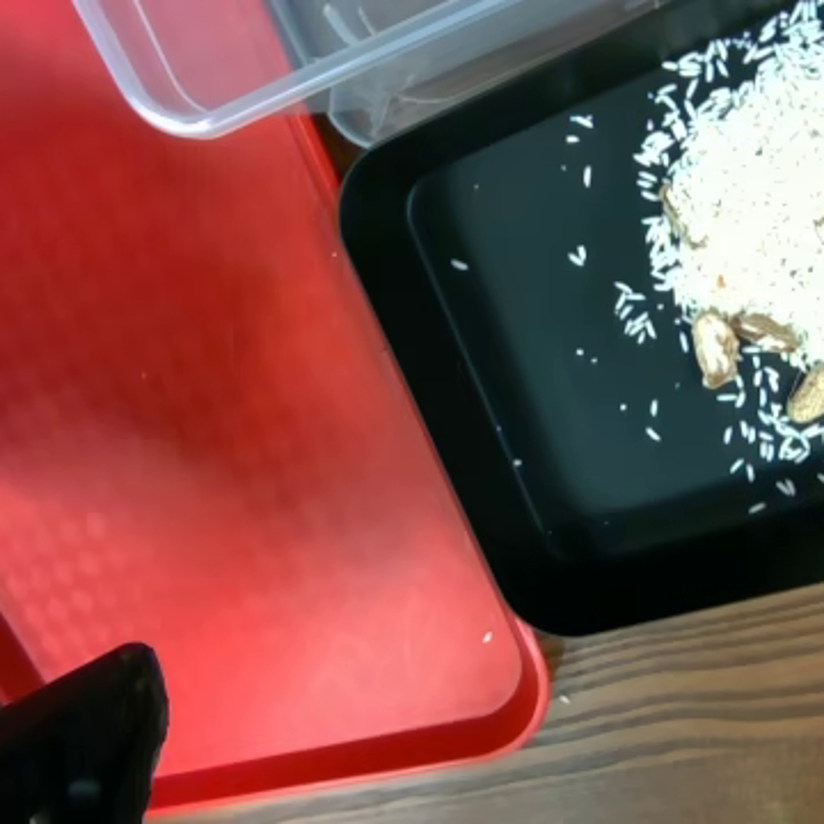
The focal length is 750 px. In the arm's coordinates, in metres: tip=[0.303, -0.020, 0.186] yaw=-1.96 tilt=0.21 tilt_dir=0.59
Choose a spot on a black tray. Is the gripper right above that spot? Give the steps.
Black tray: at (621, 536)
Spot straight below the gripper: (615, 350)
Error right in the image ≈ 0.005 m
Error up in the image ≈ -0.077 m
Image right, in the arm's axes = (cos(yaw), sin(yaw)) = (cos(-1.96), sin(-1.96)) = (-0.379, -0.925)
Image up, in the arm's axes = (-sin(yaw), cos(yaw)) = (0.925, -0.379)
Move = error right × image right + error up × image up = 0.005 × (-0.379, -0.925) + (-0.077) × (0.925, -0.379) = (-0.073, 0.025) m
Goal = tip + move = (0.303, -0.020) + (-0.073, 0.025) = (0.230, 0.005) m
Distance to move = √((-0.073)² + 0.025²) = 0.077 m
Lined up (within 0.02 m)? 0.077 ≥ 0.02, so no
